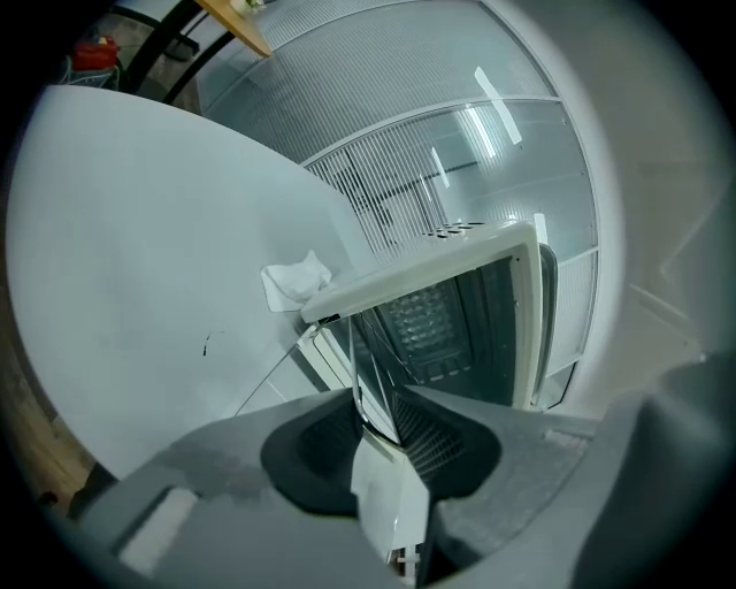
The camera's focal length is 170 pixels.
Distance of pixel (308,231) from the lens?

30.6 centimetres

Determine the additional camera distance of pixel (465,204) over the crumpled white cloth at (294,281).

57.8 centimetres

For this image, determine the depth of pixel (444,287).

39.4 centimetres

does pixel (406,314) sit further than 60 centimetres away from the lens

no

